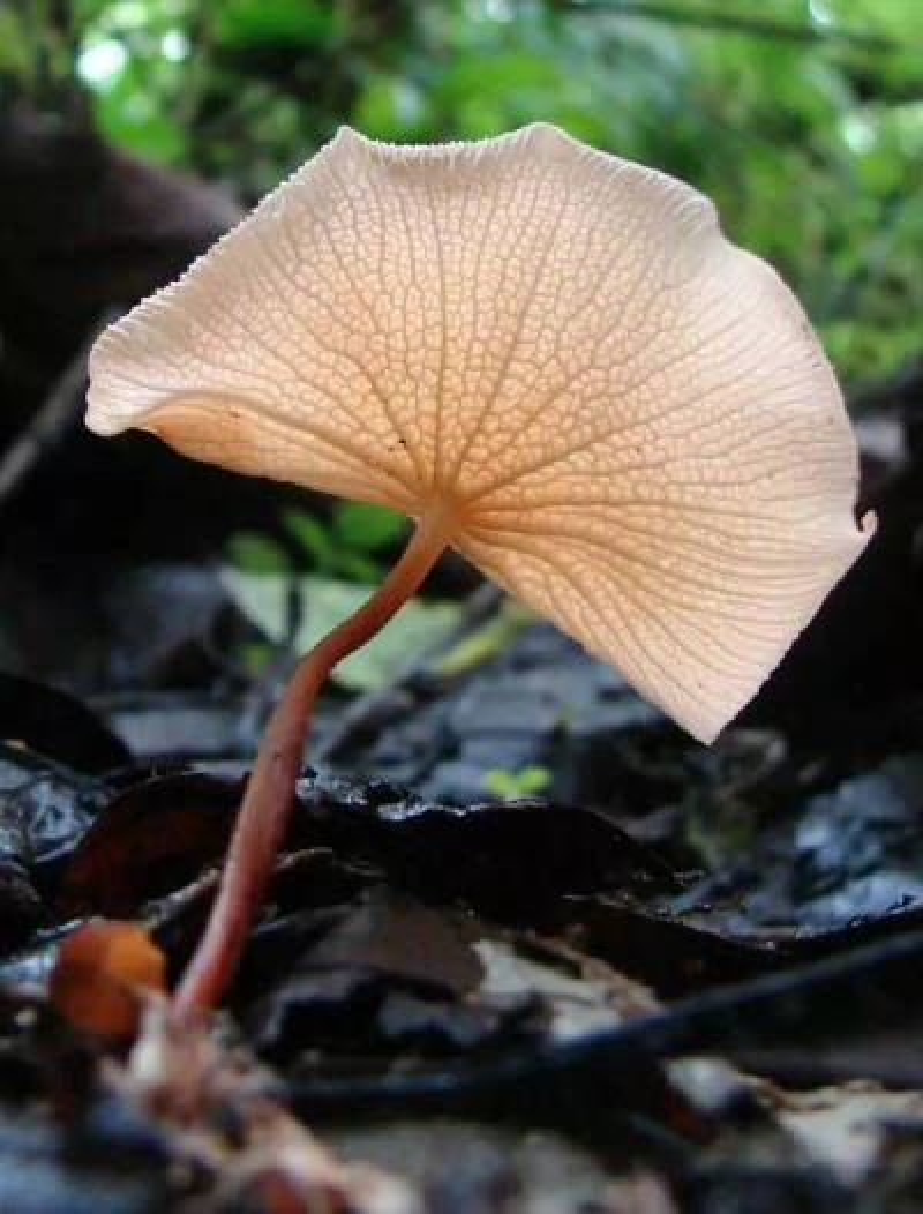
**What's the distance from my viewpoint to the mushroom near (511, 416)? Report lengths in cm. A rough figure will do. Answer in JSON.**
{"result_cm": 14}

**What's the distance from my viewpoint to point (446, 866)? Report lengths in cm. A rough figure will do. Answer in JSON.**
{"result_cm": 13}

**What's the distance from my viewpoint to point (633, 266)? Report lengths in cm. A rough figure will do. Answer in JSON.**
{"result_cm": 13}

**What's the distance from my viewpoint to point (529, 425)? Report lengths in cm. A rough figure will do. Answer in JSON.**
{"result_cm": 14}

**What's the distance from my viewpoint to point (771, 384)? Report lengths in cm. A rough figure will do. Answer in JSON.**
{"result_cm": 14}

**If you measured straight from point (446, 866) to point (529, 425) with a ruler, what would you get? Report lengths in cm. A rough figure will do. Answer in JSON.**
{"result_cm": 3}

